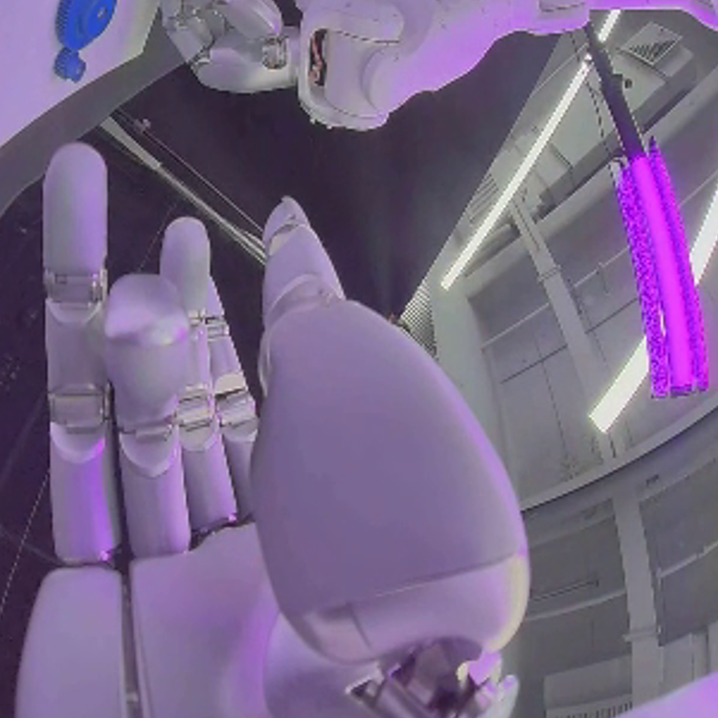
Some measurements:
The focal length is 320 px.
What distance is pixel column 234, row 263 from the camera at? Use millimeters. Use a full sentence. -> Pixel column 234, row 263 appears at a camera distance of 870 mm.
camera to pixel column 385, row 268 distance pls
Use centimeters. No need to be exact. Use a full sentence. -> The estimated depth of pixel column 385, row 268 from the camera is 139 cm.
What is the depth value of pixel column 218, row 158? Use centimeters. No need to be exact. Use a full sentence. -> Measured from the camera, pixel column 218, row 158 is 92 cm away.
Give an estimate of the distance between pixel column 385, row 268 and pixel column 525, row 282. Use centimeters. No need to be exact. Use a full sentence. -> As the crow flies, pixel column 385, row 268 to pixel column 525, row 282 is 200 cm.
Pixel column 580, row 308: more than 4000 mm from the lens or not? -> no
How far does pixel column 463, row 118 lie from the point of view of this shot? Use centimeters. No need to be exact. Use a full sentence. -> From the viewpoint of this photo, pixel column 463, row 118 is 116 cm away.
